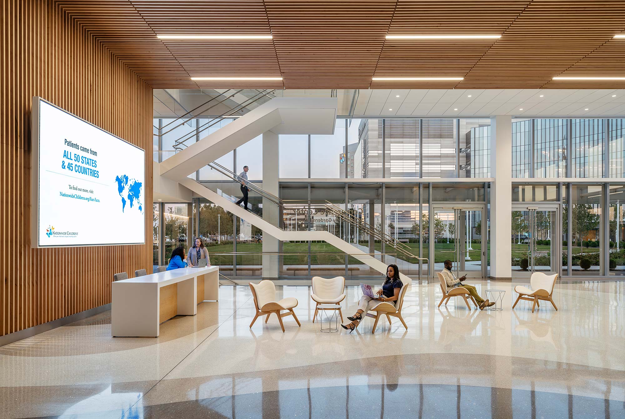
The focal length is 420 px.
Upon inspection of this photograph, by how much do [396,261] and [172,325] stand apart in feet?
27.8

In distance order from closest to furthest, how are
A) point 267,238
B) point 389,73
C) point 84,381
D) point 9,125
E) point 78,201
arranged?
point 84,381, point 9,125, point 78,201, point 389,73, point 267,238

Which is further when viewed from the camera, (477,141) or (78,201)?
(477,141)

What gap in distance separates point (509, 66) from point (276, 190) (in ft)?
30.0

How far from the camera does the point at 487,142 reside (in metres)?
16.5

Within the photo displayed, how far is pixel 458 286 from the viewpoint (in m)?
9.45

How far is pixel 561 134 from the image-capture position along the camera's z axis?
16750 mm

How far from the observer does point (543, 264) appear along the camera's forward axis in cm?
1623

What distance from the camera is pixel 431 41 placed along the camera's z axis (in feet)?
24.6

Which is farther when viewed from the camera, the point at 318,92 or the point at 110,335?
the point at 318,92

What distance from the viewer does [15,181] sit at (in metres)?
5.96

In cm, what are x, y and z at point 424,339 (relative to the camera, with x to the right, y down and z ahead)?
(178, 206, 661)

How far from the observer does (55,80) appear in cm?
684

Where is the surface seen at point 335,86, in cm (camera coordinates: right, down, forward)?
(55, -290, 981)

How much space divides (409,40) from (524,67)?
3.01 m

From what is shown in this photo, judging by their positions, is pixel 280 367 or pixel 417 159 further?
pixel 417 159

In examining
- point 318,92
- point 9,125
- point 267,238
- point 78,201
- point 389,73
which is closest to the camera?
point 9,125

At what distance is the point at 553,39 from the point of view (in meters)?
7.42

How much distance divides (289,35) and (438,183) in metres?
10.8

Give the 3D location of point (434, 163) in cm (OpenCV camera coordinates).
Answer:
(486, -182, 1656)

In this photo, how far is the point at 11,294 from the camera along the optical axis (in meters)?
5.88

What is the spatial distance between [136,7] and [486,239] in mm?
14406

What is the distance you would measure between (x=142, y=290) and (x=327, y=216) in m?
8.85
